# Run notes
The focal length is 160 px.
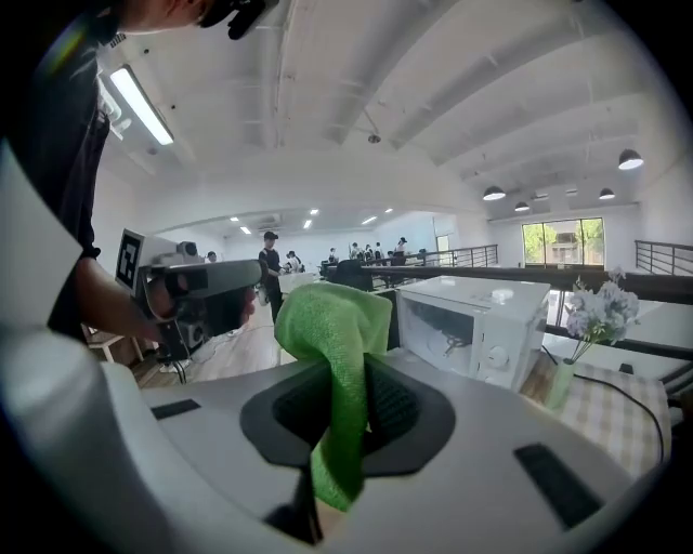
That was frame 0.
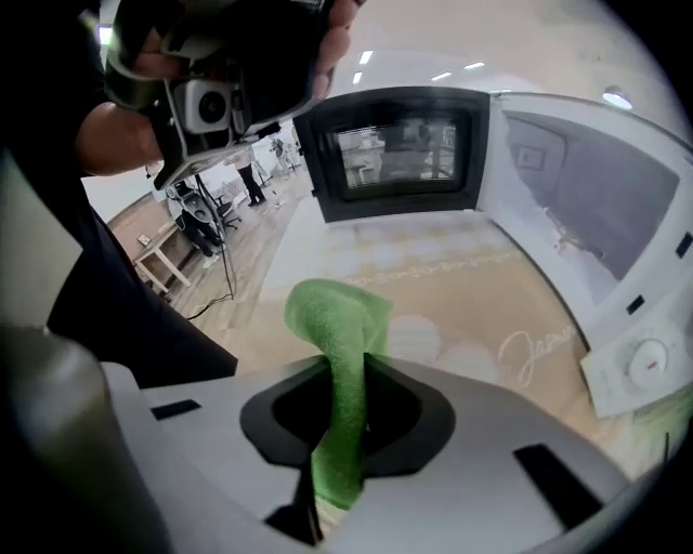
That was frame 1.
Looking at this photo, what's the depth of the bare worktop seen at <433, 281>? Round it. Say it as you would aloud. Twenty-two centimetres.
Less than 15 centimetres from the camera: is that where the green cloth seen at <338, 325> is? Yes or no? Yes.
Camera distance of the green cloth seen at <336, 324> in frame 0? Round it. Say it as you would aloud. Ten centimetres.
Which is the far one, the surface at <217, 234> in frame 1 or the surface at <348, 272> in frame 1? The surface at <217, 234> in frame 1.
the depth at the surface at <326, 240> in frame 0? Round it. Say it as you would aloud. Four hundred sixty-four centimetres.
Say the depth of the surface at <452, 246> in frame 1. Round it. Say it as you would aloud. Twenty-six centimetres.
